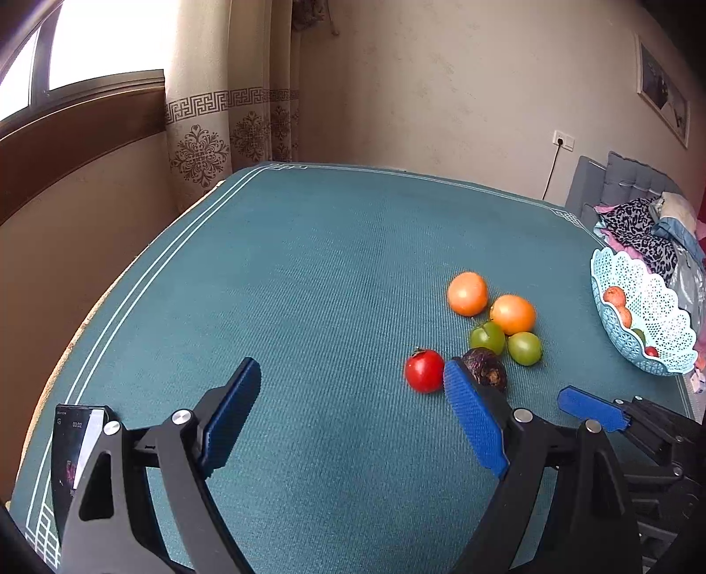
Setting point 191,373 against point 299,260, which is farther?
point 299,260

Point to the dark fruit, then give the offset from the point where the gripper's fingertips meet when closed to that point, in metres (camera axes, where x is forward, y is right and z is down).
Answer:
[485, 367], offset (0.031, 0.091, 0.017)

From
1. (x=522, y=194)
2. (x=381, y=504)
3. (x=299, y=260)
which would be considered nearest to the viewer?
(x=381, y=504)

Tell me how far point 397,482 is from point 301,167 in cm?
53.8

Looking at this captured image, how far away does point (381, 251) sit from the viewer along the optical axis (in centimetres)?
29.3

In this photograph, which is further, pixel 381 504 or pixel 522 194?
pixel 522 194

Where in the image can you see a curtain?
[198,146]

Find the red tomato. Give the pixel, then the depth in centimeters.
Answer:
[424,370], 16.5 centimeters

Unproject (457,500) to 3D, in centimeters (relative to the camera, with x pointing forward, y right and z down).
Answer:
(11.7, 6.5, 12.7)

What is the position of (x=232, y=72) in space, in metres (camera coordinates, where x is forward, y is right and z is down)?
(0.485, -0.303, -0.561)

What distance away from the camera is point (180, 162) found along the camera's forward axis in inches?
18.88

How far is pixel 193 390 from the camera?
0.520 ft

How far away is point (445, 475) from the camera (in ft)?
0.43

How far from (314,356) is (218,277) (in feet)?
0.43

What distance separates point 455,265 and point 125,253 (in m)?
0.59

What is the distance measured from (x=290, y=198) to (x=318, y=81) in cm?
116.7

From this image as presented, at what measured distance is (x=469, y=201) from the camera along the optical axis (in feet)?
1.43

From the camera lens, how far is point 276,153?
97.6 cm

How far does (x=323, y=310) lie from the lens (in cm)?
22.4

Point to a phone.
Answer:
(74, 446)

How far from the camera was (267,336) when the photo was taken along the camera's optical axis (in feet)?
0.66
